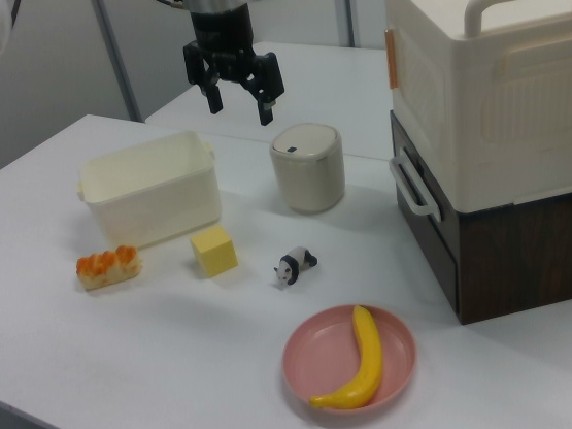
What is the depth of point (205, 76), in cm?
87.1
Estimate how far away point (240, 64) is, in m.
0.83
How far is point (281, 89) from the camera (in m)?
0.85
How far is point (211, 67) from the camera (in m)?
0.85
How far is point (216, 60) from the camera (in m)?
0.85
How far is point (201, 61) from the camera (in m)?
0.89
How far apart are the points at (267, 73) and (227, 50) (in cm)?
5.9
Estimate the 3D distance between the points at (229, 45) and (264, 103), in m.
0.09
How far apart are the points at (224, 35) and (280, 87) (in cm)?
10.2
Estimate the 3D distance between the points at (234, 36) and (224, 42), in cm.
1.5
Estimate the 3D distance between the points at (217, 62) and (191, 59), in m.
0.05
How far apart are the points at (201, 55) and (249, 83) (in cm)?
8.9
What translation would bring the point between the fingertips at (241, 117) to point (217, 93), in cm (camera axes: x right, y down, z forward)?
-3.6, -3.6, 1.0
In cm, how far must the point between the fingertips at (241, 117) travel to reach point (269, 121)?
5.5
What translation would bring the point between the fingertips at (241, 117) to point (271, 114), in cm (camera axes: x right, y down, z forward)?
4.6, 0.1, -3.0
